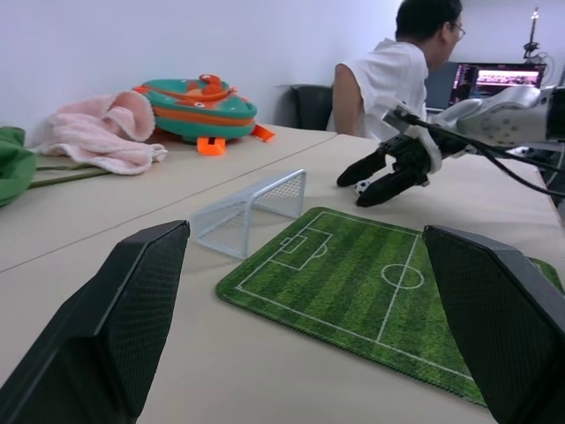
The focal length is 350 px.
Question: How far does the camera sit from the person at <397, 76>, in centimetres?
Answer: I'd estimate 105.7 cm.

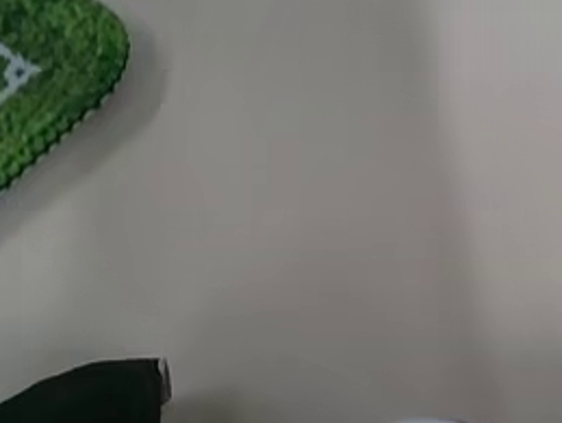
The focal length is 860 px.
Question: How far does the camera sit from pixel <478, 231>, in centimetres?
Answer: I'd estimate 11.7 cm.

